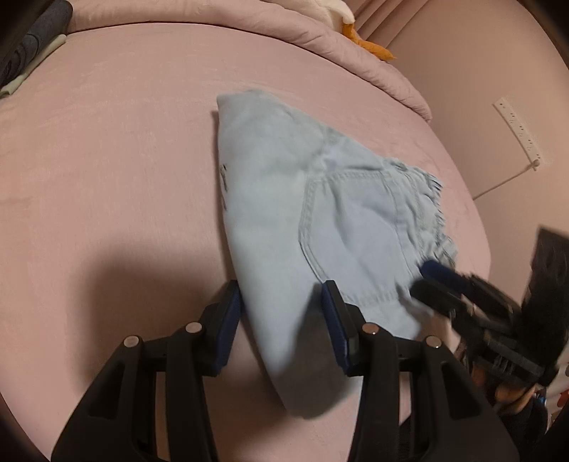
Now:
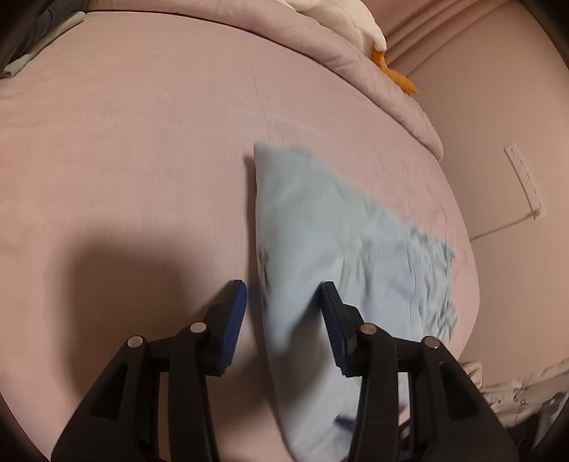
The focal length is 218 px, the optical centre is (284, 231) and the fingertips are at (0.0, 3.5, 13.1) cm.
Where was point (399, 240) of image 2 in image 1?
[369, 164]
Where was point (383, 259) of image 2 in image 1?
[351, 177]
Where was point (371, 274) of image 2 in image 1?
[339, 190]
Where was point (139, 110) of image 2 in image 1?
[124, 95]
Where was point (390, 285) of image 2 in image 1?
[364, 203]
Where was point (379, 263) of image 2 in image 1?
[347, 180]
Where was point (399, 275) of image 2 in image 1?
[374, 194]
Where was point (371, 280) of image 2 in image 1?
[340, 195]
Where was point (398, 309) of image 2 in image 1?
[380, 228]
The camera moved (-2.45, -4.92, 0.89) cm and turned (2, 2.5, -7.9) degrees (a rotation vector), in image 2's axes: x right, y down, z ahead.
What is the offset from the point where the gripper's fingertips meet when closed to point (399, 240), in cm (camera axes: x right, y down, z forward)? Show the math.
In image 1: (369, 164)
Lens distortion: too large to triangulate
Estimated depth ≈ 16.7 cm
Right of the camera ≈ 9.8 cm
Down from the camera ≈ 0.8 cm
From the fingertips = (right, down, depth) − fingertips = (9.8, 0.8, 16.7) − (0.0, 3.5, 13.1) = (9.8, -2.7, 3.6) cm
Between the fingers? no
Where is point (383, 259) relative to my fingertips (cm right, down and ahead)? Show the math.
In image 1: (351, 177)
Lens distortion: too large to triangulate
Estimated depth ≈ 15.4 cm
Right of the camera ≈ 7.6 cm
Down from the camera ≈ 2.2 cm
From the fingertips = (right, down, depth) − fingertips = (7.6, 2.2, 15.4) − (0.0, 3.5, 13.1) = (7.6, -1.3, 2.3) cm
Between the fingers? no
